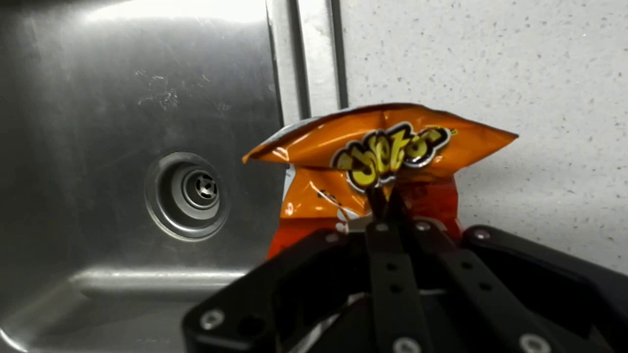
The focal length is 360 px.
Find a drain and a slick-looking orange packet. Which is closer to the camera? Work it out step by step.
Drain: at (184, 190), depth ≈ 48.3 cm
Slick-looking orange packet: at (400, 143), depth ≈ 14.0 cm
Depths: 14.0 < 48.3
Answer: slick-looking orange packet
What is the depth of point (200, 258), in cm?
46.3
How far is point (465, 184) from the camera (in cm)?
25.7
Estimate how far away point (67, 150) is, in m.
0.463
